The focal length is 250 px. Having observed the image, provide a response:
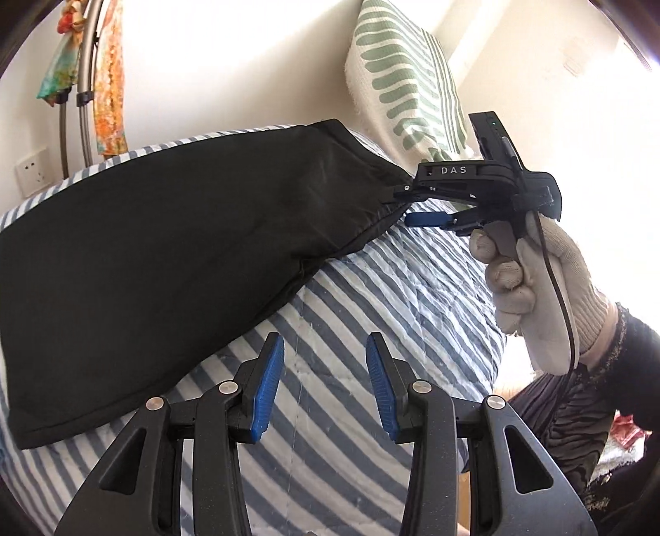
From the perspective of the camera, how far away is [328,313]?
0.18 m

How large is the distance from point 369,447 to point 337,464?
0.078 feet

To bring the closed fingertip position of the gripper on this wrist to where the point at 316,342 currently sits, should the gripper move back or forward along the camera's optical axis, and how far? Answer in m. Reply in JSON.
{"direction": "forward", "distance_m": 0.033}

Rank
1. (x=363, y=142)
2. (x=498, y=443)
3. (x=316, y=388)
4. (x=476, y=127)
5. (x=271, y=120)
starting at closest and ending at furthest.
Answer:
1. (x=498, y=443)
2. (x=316, y=388)
3. (x=476, y=127)
4. (x=363, y=142)
5. (x=271, y=120)

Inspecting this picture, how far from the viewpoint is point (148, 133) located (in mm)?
388

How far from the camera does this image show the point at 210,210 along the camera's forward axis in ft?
0.60

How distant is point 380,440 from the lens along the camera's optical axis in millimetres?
133

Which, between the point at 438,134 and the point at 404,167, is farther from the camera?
the point at 438,134

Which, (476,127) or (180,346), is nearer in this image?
(180,346)

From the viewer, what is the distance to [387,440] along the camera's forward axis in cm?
13.4

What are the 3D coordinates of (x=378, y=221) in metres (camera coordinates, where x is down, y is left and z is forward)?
(-0.051, -0.052, 0.240)

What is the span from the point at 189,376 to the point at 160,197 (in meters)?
0.15

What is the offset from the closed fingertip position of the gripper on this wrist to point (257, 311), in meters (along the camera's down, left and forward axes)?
(-0.013, 0.040, 0.015)

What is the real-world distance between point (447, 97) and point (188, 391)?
1.05 meters

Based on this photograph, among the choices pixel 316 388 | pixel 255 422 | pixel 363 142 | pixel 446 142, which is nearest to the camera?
pixel 255 422

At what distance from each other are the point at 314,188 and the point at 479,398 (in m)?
0.25

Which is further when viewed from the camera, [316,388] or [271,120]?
[271,120]

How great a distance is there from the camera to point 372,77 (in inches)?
18.42

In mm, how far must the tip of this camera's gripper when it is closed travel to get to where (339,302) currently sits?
61

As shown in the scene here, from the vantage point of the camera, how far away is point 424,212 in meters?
0.26

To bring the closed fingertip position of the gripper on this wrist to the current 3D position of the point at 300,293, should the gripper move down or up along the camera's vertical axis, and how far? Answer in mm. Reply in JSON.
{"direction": "up", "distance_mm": 21}

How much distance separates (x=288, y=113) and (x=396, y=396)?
2.508 feet

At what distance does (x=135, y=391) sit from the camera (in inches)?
3.78

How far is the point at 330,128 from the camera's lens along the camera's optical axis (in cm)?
33.8

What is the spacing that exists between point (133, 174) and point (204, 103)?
0.40m

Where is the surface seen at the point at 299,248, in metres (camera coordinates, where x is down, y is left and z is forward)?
(-0.019, 0.019, 0.181)

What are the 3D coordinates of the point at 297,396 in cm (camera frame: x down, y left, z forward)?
(7.2, 1.6, 13.7)
